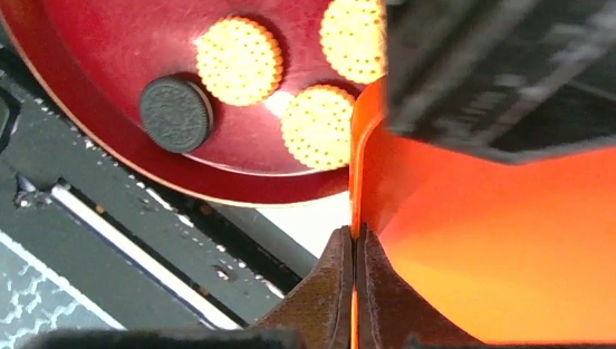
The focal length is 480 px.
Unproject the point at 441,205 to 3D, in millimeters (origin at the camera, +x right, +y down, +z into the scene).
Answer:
(40, 9, 142)

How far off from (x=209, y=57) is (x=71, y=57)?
10.1cm

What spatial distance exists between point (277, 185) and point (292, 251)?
0.06 metres

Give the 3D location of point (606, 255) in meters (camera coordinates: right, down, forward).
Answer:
(0.106, 0.029, 0.160)

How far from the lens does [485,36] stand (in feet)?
0.14

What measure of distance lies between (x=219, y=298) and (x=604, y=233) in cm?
26.5

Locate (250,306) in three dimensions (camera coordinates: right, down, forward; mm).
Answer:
(-40, 93, 344)

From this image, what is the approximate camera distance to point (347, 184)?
26.7 cm

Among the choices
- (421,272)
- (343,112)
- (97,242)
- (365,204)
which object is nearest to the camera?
(365,204)

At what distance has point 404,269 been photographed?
0.16 metres

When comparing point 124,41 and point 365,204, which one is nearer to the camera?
point 365,204

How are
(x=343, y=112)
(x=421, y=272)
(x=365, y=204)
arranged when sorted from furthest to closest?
1. (x=343, y=112)
2. (x=421, y=272)
3. (x=365, y=204)

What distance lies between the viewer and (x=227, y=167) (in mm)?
307

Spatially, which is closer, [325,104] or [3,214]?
[325,104]

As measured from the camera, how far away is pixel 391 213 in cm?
14.3

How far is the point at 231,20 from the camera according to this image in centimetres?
26.3

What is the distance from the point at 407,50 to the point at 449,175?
8.3 cm

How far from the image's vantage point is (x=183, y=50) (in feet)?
0.95

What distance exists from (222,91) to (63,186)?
160 millimetres

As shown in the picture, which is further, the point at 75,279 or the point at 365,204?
the point at 75,279

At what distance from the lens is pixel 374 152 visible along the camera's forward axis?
128 mm

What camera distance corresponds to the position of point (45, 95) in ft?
1.13

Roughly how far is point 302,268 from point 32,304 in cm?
23.3
